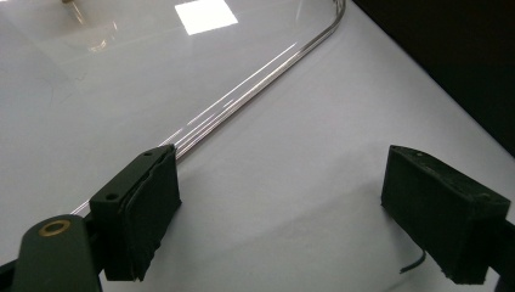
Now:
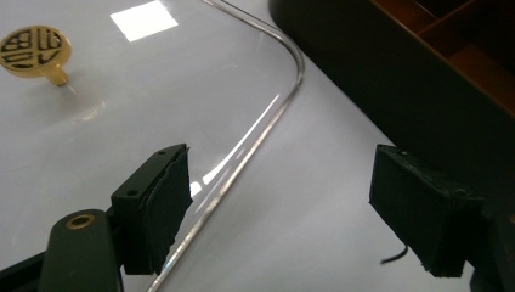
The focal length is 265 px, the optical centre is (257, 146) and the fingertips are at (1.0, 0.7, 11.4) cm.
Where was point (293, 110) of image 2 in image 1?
[322, 52]
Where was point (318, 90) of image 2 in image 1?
[360, 35]
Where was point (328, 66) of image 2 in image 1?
[376, 5]
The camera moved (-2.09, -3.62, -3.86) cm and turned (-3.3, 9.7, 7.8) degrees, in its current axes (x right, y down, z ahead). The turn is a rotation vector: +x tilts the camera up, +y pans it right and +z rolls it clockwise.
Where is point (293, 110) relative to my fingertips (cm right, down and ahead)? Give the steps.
Match in image 1: (322, 52)
Lens distortion: small
With the camera's turn undone = (322, 52) rotated by (3.3, -9.7, -7.8) degrees = (263, 32)
Shift in y = 32 - 110 = -78 px
Pixels from centre = 32 - 146 = -114 px
Depth = (focal length * move down - pixels from centre * move ahead) / shift = (265 * (-3.62) - (-114) * (-3.86)) / (-78) = (-959.3 - 440.04) / (-78) = -1399.34 / (-78) = 17.9 cm
Right of the camera = (x - centre x) * depth / focal length = (293 - 257) * 17.9 / 265 = 2.4 cm
Down from the camera = (y - centre y) * depth / focal length = (110 - 146) * 17.9 / 265 = -2.4 cm
From the fingertips = (right, down, depth) - fingertips = (2.4, -2.4, 17.9) - (1.0, 0.7, 11.4) = (1.4, -3.1, 6.5) cm
If I closed now, would that point be between the fingertips? no
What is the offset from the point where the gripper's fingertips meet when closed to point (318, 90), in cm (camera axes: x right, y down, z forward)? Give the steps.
Match in image 1: (360, 35)
Lens distortion: small
With the camera's turn undone = (360, 35) rotated by (3.3, -9.7, -7.8) degrees = (297, 12)
Shift in y = 12 - 90 = -78 px
Pixels from centre = 12 - 146 = -134 px
Depth = (focal length * move down - pixels from centre * move ahead) / shift = (265 * (-3.62) - (-134) * (-3.86)) / (-78) = (-959.3 - 517.24) / (-78) = -1476.54 / (-78) = 18.9 cm
Right of the camera = (x - centre x) * depth / focal length = (318 - 257) * 18.9 / 265 = 4.4 cm
Down from the camera = (y - centre y) * depth / focal length = (90 - 146) * 18.9 / 265 = -4.0 cm
From the fingertips = (right, down, depth) - fingertips = (4.4, -4.0, 18.9) - (1.0, 0.7, 11.4) = (3.4, -4.7, 7.5) cm
If I closed now, would that point be between the fingertips? no
